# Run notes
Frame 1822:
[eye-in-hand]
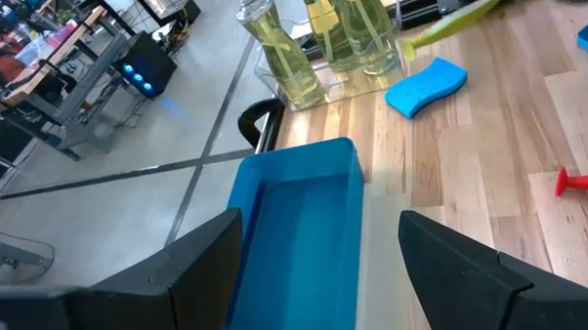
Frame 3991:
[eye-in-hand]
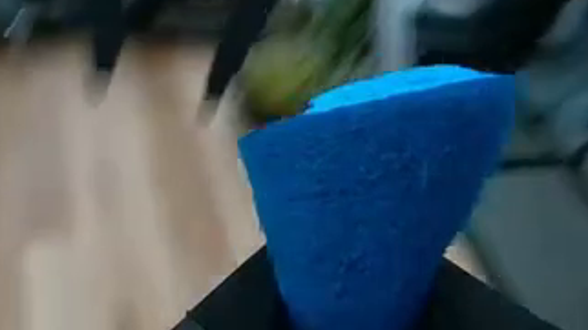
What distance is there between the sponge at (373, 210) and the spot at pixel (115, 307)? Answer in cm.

29.0 cm

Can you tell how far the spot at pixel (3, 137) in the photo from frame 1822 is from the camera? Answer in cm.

382.2 cm

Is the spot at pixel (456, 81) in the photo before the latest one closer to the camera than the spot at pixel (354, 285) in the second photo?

no

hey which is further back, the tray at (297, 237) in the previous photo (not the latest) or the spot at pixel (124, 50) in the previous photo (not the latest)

the spot at pixel (124, 50) in the previous photo (not the latest)

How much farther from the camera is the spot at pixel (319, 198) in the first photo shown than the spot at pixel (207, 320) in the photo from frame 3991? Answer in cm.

40.4 cm

